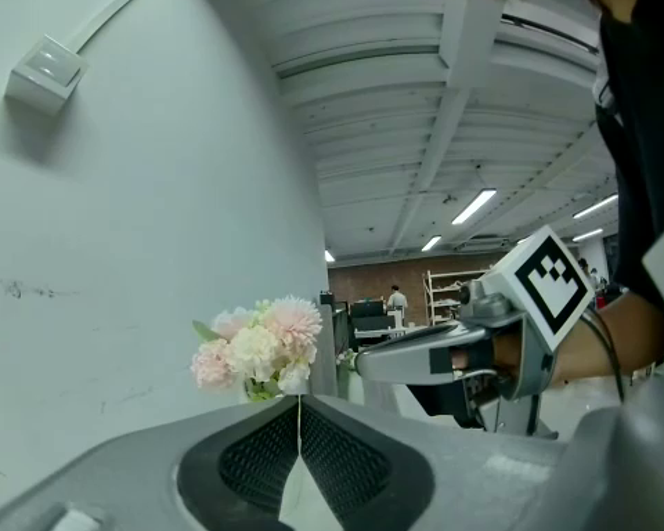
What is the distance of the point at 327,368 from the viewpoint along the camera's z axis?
2.992ft

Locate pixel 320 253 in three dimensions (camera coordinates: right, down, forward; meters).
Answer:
(-0.098, -0.100, 1.755)

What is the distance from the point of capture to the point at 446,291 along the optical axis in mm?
4487

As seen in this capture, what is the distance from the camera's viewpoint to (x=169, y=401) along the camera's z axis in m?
0.232

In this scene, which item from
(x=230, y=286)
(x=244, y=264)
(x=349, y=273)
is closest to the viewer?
(x=230, y=286)

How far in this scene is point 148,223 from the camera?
271 mm

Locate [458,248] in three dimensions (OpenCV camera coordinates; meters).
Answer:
(2.933, -0.457, 4.569)

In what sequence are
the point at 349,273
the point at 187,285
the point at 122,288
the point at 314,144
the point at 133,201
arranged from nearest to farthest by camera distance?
the point at 122,288
the point at 133,201
the point at 187,285
the point at 314,144
the point at 349,273

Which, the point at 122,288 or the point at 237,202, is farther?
the point at 237,202

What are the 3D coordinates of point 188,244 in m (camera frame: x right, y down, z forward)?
(-0.285, -0.051, 0.363)

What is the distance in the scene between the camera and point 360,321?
11.502 ft

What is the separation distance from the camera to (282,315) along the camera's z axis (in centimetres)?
18.3

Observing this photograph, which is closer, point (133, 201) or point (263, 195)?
point (133, 201)

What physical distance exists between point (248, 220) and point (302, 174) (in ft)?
3.363

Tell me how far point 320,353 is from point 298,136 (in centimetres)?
160.5

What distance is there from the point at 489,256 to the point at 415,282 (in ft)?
6.741

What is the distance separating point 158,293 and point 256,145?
715mm

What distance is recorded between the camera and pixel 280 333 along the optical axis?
0.171 metres

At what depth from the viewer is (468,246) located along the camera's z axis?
4.511 metres

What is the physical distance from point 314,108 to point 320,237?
107.2cm

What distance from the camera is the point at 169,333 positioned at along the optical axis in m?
0.275

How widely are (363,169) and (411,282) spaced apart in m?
2.939

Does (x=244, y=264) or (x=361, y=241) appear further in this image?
(x=361, y=241)
